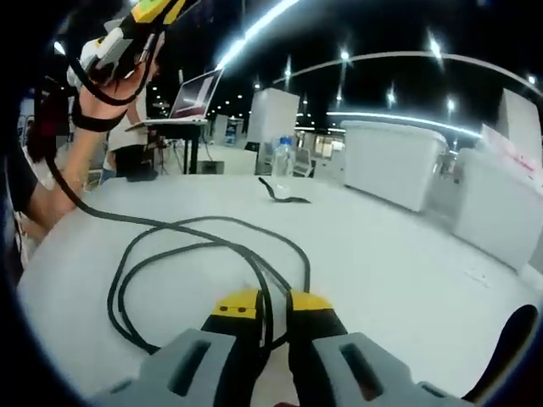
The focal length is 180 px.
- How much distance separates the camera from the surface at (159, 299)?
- 9.8 cm
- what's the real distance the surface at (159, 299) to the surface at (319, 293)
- 13.0 cm
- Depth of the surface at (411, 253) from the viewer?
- 22.2 cm
